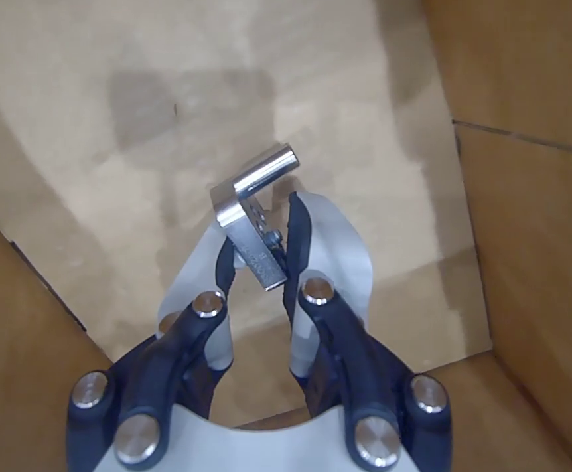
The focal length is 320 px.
As the crow flies, the bare box floor @ column 143, row 102 to the point at column 246, row 390 is 17.5 centimeters.
From the point at column 419, row 66 to the point at column 137, row 182 it is 13.1 centimeters.
The range from the camera to the point at column 419, row 66 is 12.5 centimeters.
The distance separating the point at column 296, row 58 and the point at column 177, row 295 is roughly 9.9 centimeters.
Given the point at column 177, row 295 and the bare box floor @ column 143, row 102, the farther one from the lens is the bare box floor @ column 143, row 102.
